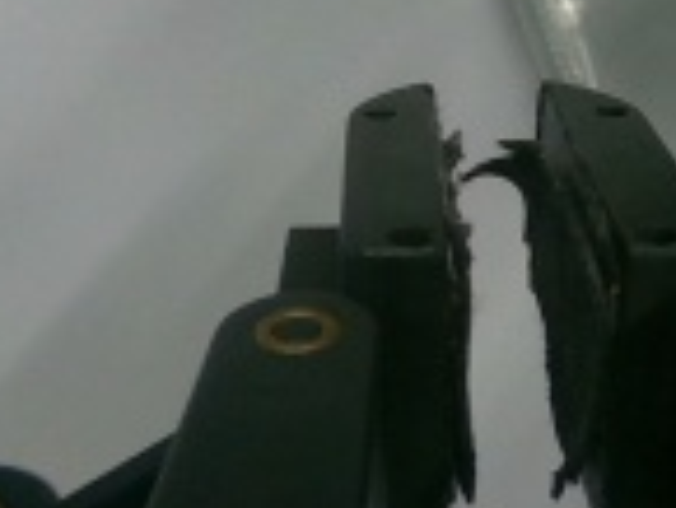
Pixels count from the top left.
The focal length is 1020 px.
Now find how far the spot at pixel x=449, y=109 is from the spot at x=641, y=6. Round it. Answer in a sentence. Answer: The spot at x=641, y=6 and the spot at pixel x=449, y=109 sit about 4 centimetres from each other.
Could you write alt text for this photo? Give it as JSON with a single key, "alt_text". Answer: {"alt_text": "Close-up of two dark gripper fingers with ragged, torn inner pads, open in front of a pale grey surface."}
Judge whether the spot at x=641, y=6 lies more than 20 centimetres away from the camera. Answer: no
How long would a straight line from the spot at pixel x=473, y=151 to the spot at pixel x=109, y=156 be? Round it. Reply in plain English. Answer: Straight-line distance, the spot at pixel x=473, y=151 to the spot at pixel x=109, y=156: 6 centimetres.
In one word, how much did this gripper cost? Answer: Unknown
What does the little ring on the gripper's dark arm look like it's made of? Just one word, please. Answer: Brass
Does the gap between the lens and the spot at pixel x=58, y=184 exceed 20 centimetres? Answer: no
